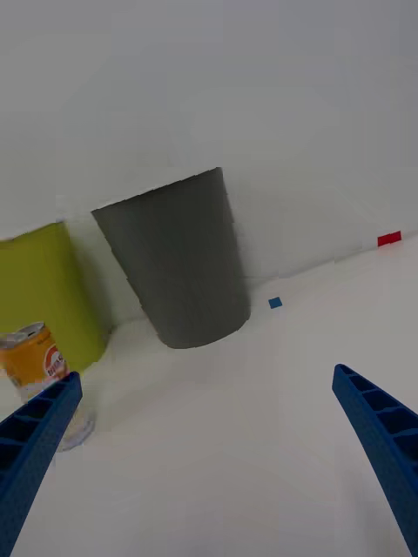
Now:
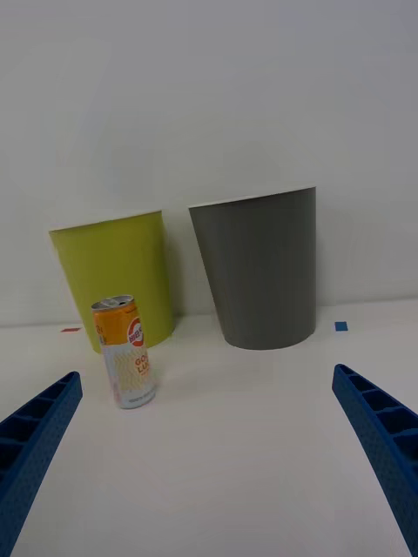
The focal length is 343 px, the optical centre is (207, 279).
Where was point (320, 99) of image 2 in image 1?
[208, 77]
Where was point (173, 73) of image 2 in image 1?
[43, 65]
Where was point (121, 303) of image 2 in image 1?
[30, 334]
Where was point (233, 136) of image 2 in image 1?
[127, 127]
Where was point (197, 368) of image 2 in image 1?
[137, 382]
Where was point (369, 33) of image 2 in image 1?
[242, 4]
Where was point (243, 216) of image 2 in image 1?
[151, 209]
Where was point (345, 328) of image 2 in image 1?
[279, 303]
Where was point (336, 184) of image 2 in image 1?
[242, 161]
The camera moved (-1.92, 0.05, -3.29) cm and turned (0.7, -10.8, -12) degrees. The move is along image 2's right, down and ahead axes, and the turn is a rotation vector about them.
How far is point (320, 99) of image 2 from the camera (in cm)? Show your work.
In image 1: (208, 77)
Lens distortion: small
With the camera's turn undone = (208, 77) rotated by (-0.7, 10.8, 12) degrees = (316, 88)
Disparity in y = 88 - 99 = -11 px
Pixels from centre = 88 - 279 = -191 px
Depth = (focal length · move down - pixels from centre · move ahead) / disparity = (343 · 0.05 - (-191) · (-3.29)) / (-11) = (17.15 - 628.39) / (-11) = -611.24 / (-11) = 55.6 cm
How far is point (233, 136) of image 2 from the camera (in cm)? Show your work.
In image 1: (127, 127)
Lens distortion: small
With the camera's turn undone = (127, 127) rotated by (-0.7, 10.8, 12) degrees = (225, 128)
Disparity in x = 225 - 233 = -8 px, too small to triangulate
Depth ≈ 60.8 cm
